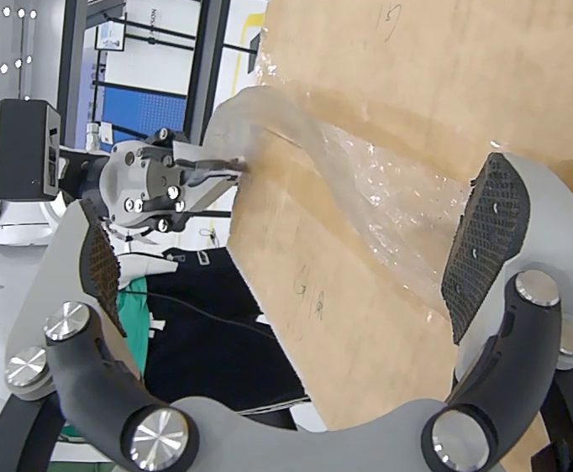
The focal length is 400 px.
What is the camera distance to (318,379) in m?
0.222

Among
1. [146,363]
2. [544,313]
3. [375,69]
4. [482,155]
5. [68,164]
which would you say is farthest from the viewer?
[146,363]

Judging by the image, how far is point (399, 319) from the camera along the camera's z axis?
0.168 m

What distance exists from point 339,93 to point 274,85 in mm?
94

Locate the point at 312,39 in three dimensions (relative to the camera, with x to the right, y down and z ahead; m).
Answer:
(0.011, -0.117, 0.233)

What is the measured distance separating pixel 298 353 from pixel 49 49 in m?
6.280

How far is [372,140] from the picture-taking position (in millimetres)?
181

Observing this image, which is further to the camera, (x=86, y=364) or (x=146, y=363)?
(x=146, y=363)

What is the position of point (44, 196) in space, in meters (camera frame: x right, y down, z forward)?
(-0.156, -0.025, 0.273)

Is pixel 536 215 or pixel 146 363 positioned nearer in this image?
pixel 536 215

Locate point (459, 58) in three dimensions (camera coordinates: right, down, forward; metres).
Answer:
(0.059, -0.061, 0.130)

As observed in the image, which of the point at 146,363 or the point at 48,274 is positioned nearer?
the point at 48,274

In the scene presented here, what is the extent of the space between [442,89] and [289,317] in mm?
166

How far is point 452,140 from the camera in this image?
0.450ft

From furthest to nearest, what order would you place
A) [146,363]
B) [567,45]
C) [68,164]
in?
[146,363] → [68,164] → [567,45]

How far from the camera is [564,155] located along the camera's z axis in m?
0.095

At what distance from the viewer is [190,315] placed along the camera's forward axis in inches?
33.22

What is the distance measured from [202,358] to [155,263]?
0.682ft

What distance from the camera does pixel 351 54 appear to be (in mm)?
195

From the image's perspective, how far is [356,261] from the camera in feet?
0.646

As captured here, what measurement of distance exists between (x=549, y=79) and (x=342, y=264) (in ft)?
0.433

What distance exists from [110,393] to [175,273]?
82.6 cm

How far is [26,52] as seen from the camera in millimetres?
5103
